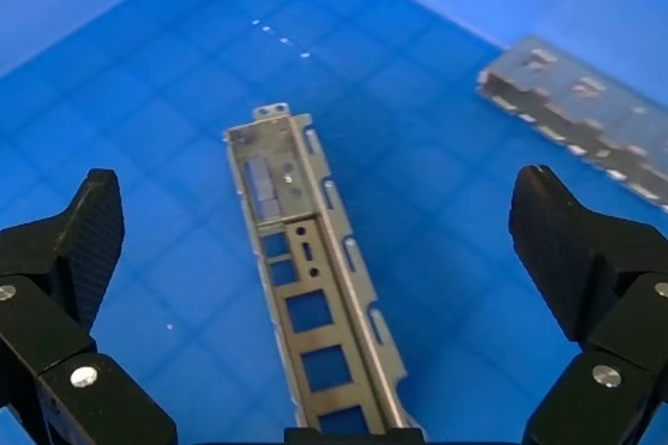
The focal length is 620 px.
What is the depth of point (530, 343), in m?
0.219
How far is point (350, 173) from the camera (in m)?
0.265
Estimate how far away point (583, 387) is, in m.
0.081
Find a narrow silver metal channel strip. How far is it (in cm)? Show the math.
Location: (329, 325)
Edges: (274, 105), (358, 420)
Apparent size = sqrt((358 - 274)^2 + (420 - 105)^2) = 326 px
Actual size ≈ 12.3 cm
Depth = focal length * actual size / apparent size = 620 * 12.3 / 326 = 23.4 cm
